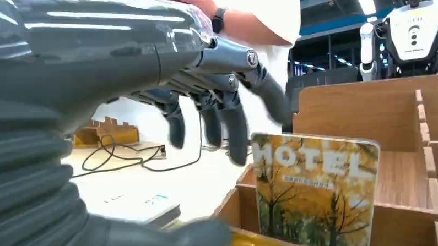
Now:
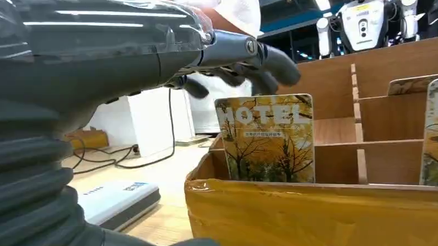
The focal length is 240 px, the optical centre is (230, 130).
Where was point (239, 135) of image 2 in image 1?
[276, 177]
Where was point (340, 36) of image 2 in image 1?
[385, 43]
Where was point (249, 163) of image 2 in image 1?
[284, 211]
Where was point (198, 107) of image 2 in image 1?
hidden
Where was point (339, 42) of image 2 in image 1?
[382, 48]
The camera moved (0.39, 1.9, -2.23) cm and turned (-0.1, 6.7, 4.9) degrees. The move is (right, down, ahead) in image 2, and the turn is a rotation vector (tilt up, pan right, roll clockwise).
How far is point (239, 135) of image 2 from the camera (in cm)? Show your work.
Match in image 1: (276, 177)
Lens distortion: small
With the camera's turn undone = (276, 177) rotated by (0.1, -6.7, -4.9) degrees = (251, 173)
Shift in y = 173 - 135 = 38 px
Pixels from centre = 173 - 130 = 43 px
Depth = (focal length × move down - pixels from centre × move ahead) / shift = (240 × 1.9 - 43 × (-2.23)) / 38 = (456 - (-95.89)) / 38 = 551.89 / 38 = 14.5 cm
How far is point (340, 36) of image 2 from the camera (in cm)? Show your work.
Match in image 1: (385, 43)
Lens distortion: small
With the camera's turn undone = (385, 43) rotated by (0.1, -6.7, -4.9) degrees = (341, 37)
Shift in x = 341 - 340 = 1 px, too small to triangulate
Depth ≈ 198.6 cm
